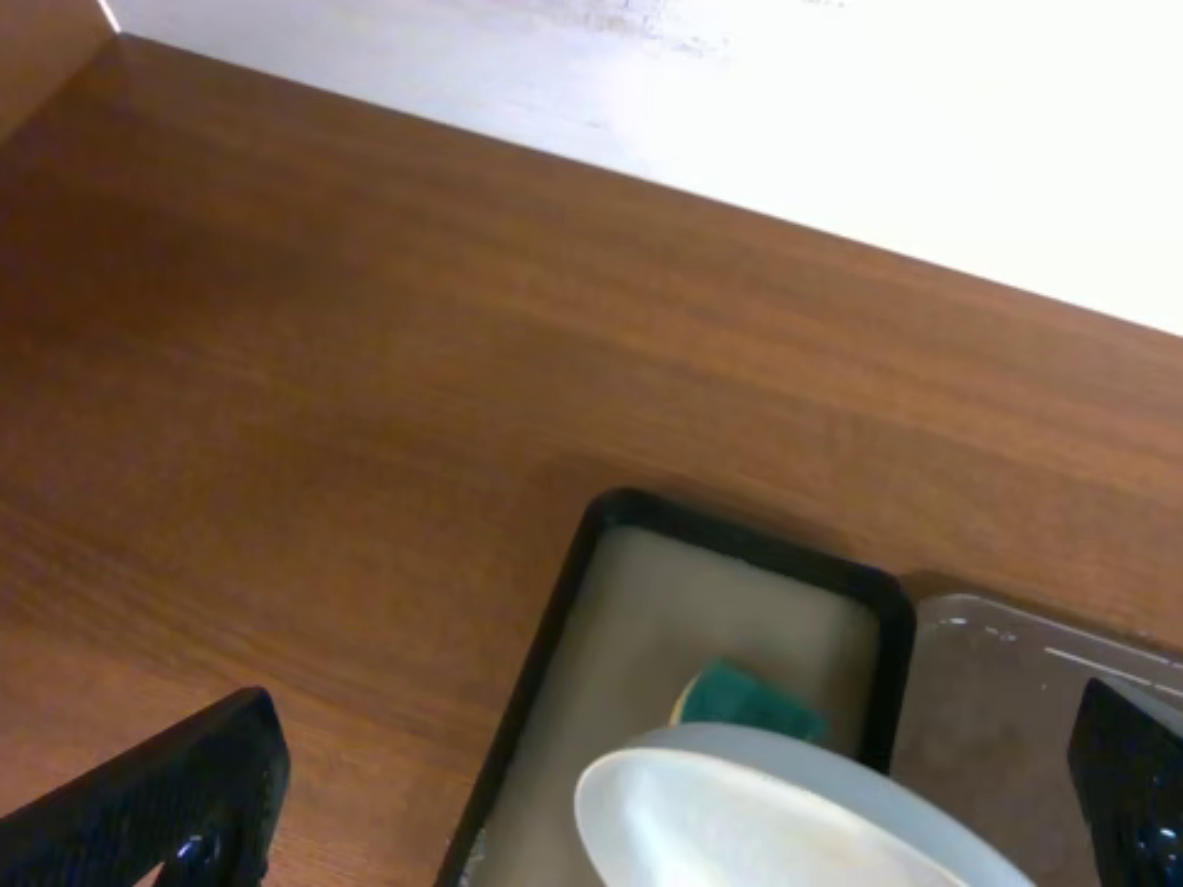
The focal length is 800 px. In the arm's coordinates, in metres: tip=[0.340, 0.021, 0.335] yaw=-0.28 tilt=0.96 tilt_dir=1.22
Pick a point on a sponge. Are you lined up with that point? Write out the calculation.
Sponge: at (728, 698)
Going straight down, the gripper lands at: (614, 830)
Offset right in the picture ≈ 0.058 m
Offset up in the picture ≈ 0.067 m
Picture right, in the arm's axes = (cos(yaw), sin(yaw)) = (cos(-0.28), sin(-0.28)) = (0.961, -0.276)
Picture up, in the arm's axes = (-sin(yaw), cos(yaw)) = (0.276, 0.961)
Move = offset right · picture right + offset up · picture up = 0.058 · (0.961, -0.276) + 0.067 · (0.276, 0.961) = (0.074, 0.048) m
Target = tip + move = (0.340, 0.021) + (0.074, 0.048) = (0.414, 0.069) m
Distance to move = √(0.074² + 0.048²) = 0.088 m
Lined up (within 0.02 m)? 0.088 ≥ 0.02, so no
